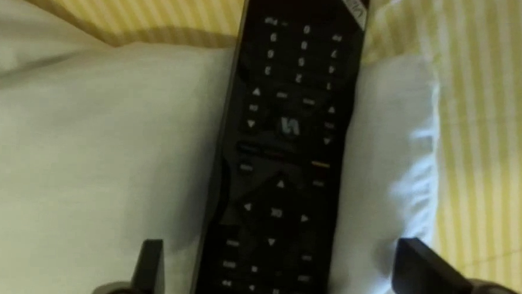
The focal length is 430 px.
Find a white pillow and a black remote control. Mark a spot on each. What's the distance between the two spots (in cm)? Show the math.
White pillow: pixel (58, 178), depth ~ 16.5 cm
Black remote control: pixel (277, 173), depth ~ 17.0 cm
Gap in the image plane ~ 8.5 cm
Depth gap = 17.0 - 16.5 = 0.5 cm
Total distance = sqrt(gap in the image plane**2 + depth gap**2) = sqrt(8.5**2 + 0.5**2) = 8.5 cm
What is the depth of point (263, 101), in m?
0.17
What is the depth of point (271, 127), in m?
0.17
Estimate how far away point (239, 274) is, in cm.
16.6
